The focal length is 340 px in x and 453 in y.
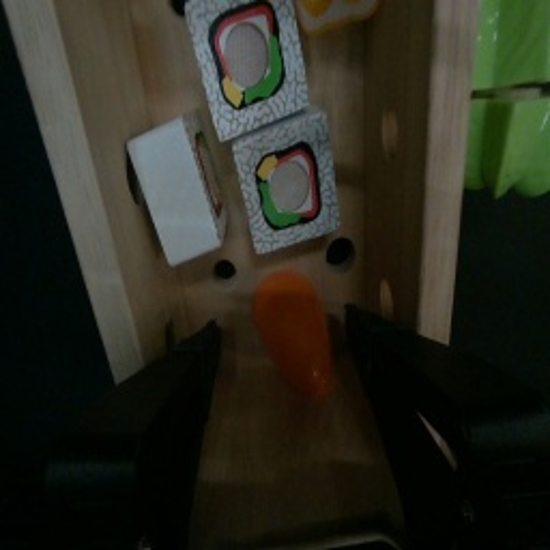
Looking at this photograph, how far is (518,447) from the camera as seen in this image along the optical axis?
7.2 centimetres

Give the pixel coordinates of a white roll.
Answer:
(179, 187)

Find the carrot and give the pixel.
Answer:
(293, 342)

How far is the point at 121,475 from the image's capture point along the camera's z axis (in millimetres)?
69

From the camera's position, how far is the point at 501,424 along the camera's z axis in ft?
0.235

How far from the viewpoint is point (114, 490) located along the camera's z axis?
68 millimetres

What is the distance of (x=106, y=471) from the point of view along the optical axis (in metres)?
0.069

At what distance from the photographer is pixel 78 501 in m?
0.068

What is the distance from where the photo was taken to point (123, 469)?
0.069 m

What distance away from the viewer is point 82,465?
2.72 inches

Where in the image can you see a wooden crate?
(409, 153)
